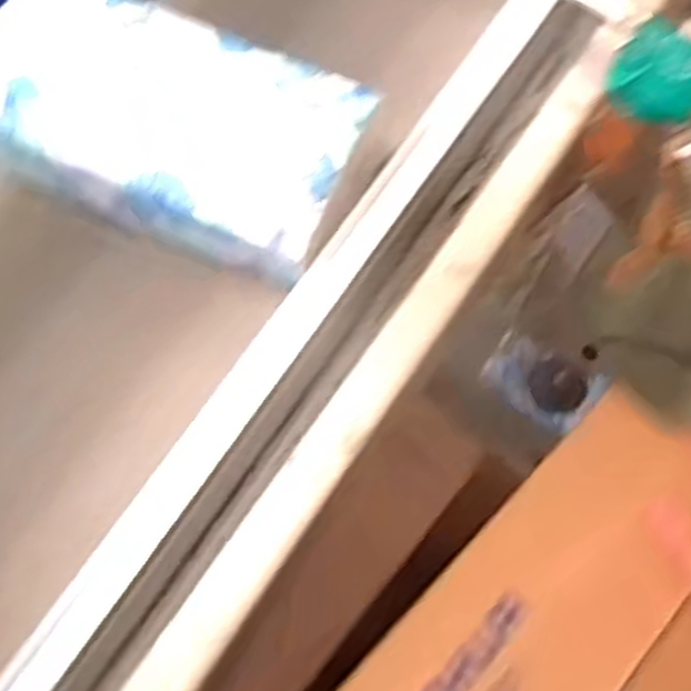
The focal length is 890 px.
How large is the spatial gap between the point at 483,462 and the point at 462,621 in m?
0.399

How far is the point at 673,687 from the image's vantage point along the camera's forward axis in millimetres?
431

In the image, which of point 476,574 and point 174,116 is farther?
point 476,574

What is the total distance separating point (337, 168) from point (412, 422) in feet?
1.475

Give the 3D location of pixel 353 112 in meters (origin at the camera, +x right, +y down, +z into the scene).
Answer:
(0.004, -0.104, 0.384)

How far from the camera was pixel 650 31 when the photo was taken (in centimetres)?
40.7

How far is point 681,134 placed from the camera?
42.5 cm

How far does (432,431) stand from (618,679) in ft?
1.254

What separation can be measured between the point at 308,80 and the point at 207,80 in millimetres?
46

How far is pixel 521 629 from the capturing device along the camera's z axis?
44.1cm

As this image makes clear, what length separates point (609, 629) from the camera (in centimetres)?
44.2

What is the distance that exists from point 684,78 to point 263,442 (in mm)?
263

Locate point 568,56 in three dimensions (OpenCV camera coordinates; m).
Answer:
(0.122, -0.158, 0.460)

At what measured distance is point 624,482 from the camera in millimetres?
465

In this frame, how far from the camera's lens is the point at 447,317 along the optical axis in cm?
43.4

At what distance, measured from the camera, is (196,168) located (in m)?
0.386

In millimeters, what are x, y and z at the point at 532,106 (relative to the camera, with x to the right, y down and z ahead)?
(100, -128, 456)

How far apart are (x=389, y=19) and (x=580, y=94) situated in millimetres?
115

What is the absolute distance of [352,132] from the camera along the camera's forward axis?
382 mm

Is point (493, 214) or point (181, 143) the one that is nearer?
point (181, 143)
